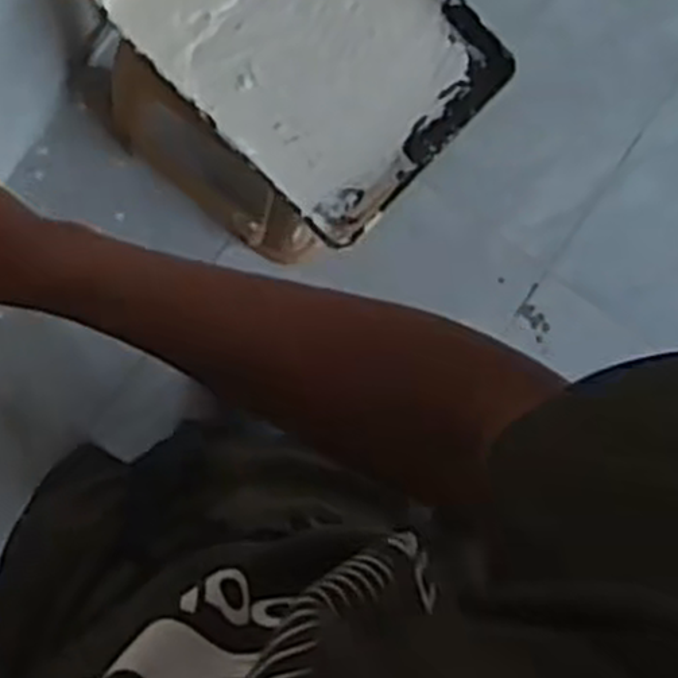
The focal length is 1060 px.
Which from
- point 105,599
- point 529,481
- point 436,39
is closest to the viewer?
point 529,481

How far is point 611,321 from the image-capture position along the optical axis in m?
1.51

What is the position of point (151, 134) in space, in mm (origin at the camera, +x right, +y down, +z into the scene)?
(-238, -259, 1307)

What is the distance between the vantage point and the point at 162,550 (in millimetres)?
542

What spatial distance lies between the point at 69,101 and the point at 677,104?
34.64 inches

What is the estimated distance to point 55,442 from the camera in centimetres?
144.1

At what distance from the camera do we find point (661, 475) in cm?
35.7

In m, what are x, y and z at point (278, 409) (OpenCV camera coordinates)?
(-0.029, 0.032, 0.501)

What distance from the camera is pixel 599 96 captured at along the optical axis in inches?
60.26

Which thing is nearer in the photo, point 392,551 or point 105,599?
point 392,551

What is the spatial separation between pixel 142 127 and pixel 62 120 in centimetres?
19.0

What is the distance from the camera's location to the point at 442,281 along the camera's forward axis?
4.971 ft

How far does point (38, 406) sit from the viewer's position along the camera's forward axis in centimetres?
143.9

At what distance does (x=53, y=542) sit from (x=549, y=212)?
103.1 centimetres

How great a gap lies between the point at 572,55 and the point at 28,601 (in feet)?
3.94

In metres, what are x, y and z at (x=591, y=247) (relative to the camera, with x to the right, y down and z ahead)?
(0.354, -0.132, 1.519)

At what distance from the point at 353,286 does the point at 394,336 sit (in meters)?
1.03

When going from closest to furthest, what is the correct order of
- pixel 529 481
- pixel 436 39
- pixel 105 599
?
pixel 529 481
pixel 105 599
pixel 436 39

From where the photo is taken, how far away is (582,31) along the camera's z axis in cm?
153.2

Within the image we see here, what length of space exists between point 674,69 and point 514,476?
4.328ft

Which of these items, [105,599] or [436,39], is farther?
[436,39]

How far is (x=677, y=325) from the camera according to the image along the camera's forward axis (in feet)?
4.98
